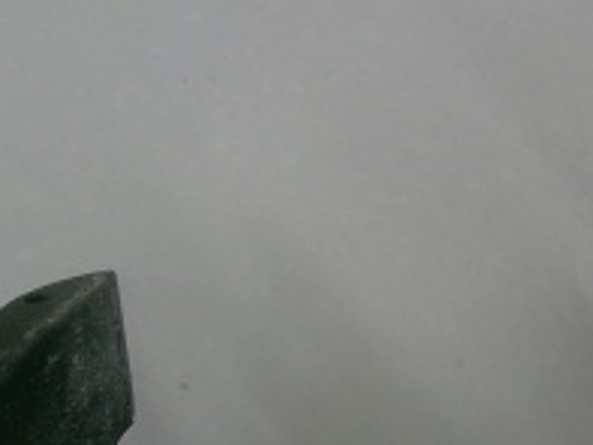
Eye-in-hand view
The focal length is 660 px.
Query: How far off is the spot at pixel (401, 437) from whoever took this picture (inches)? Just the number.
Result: 4.5
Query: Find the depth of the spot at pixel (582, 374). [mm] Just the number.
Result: 113
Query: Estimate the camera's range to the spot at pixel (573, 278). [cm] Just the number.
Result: 11.9
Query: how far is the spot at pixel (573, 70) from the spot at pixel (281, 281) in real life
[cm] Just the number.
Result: 7.5
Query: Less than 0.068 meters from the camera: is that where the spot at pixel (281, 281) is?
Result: nope
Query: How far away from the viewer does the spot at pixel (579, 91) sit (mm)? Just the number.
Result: 131
